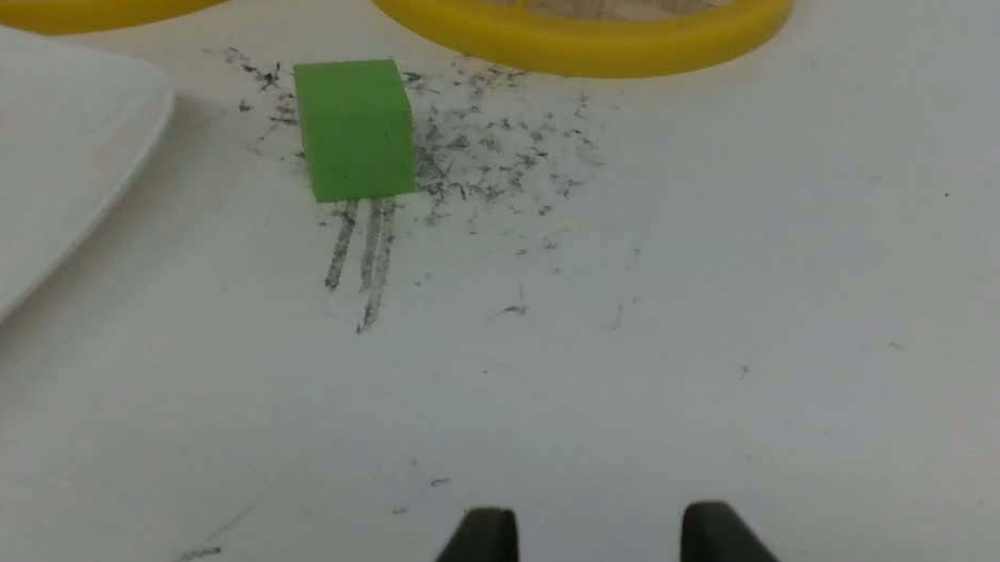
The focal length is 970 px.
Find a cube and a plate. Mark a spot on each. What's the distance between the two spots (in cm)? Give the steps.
Cube: pixel (350, 92), depth ≈ 32.7 cm
Plate: pixel (6, 119), depth ≈ 34.5 cm
Gap across the image ≈ 12.5 cm
Depth gap = 34.5 - 32.7 = 1.8 cm
Straight-line distance = √(gap across the image² + depth gap²) = √(12.5² + 1.8²) = 12.6 cm
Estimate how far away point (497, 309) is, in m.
0.305
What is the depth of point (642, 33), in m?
0.406
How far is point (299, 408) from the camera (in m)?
0.270
